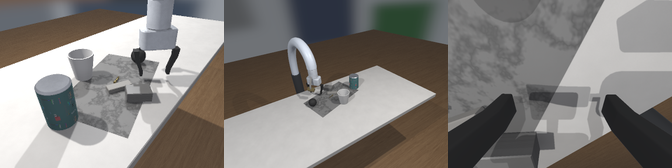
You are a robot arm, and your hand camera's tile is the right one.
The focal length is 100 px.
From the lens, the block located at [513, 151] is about 0.110m away.
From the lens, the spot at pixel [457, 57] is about 0.079m away.
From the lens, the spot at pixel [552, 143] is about 0.150m away.
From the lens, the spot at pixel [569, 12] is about 0.067m away.
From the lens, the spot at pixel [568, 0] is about 0.064m away.
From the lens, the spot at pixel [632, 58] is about 0.086m away.
